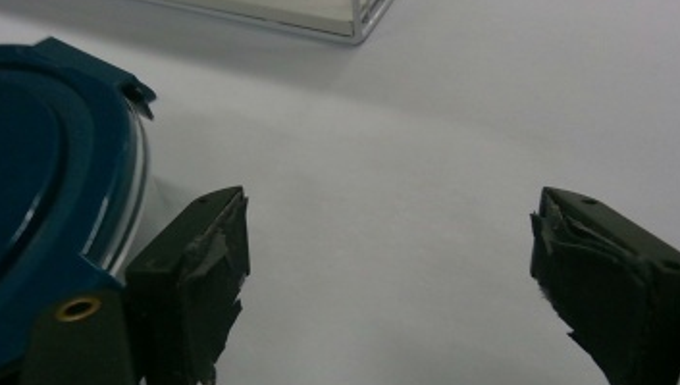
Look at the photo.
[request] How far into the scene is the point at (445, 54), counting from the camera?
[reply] 23.4 cm
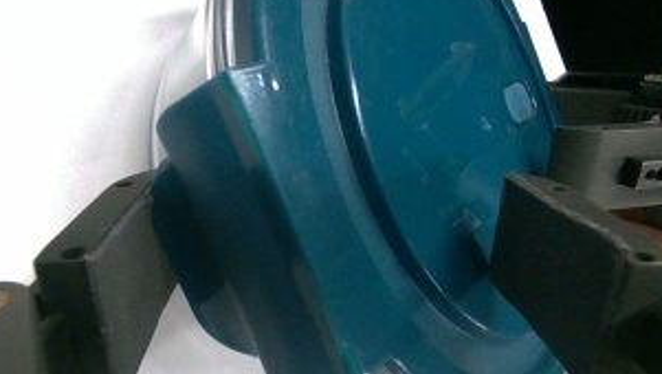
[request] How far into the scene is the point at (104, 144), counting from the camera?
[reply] 12.2 cm
